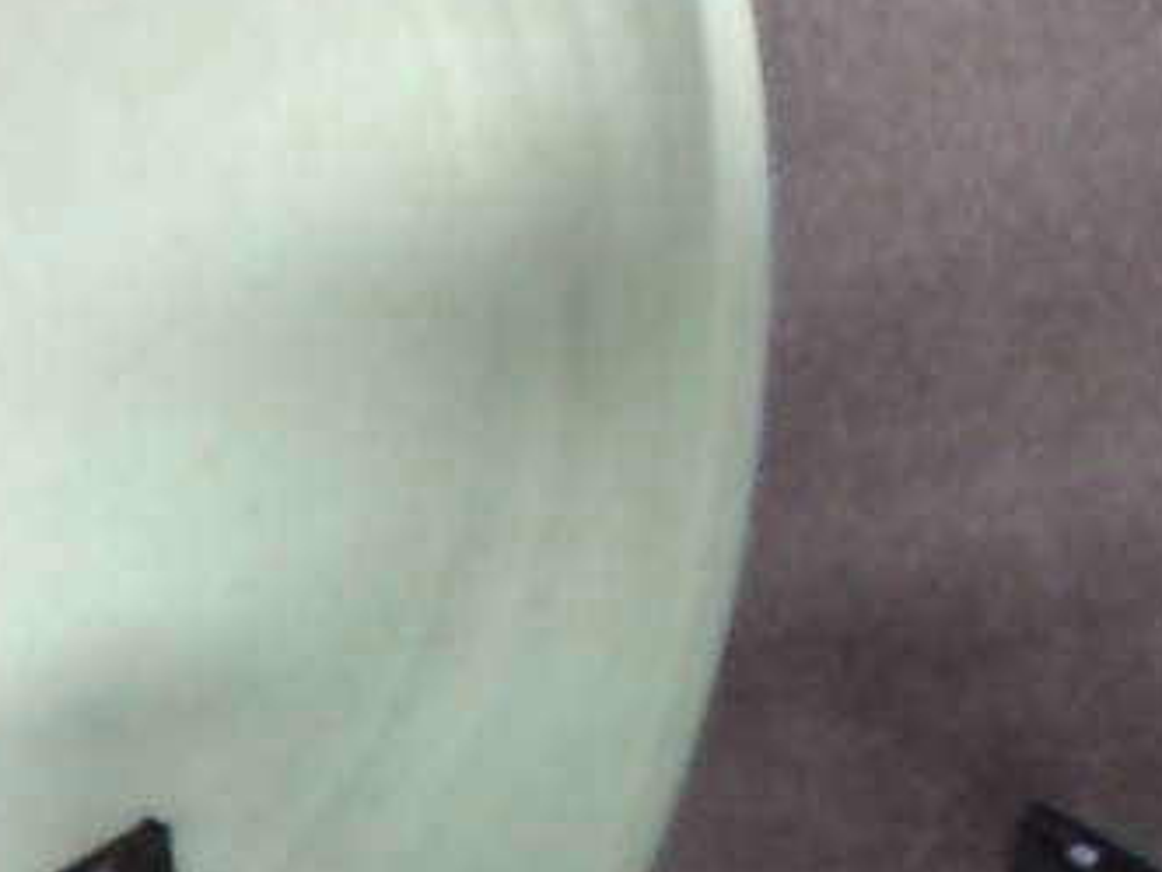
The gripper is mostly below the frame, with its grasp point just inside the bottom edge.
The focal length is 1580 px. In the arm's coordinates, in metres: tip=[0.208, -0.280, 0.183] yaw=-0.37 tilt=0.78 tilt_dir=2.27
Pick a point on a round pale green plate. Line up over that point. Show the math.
Round pale green plate: at (113, 208)
Where the gripper would land: (592, 866)
Gap right in the picture ≈ -0.042 m
Gap up in the picture ≈ 0.058 m
Picture right, in the arm's axes = (cos(yaw), sin(yaw)) = (cos(-0.37), sin(-0.37)) = (0.932, -0.362)
Picture up, in the arm's axes = (-sin(yaw), cos(yaw)) = (0.362, 0.932)
Move = gap right × picture right + gap up × picture up = -0.042 × (0.932, -0.362) + 0.058 × (0.362, 0.932) = (-0.018, 0.069) m
New position = tip + move = (0.208, -0.280) + (-0.018, 0.069) = (0.190, -0.211) m
Length of the move = √((-0.018)² + 0.069²) = 0.071 m
Lined up before moving (within 0.02 m)? 0.071 ≥ 0.02, so no
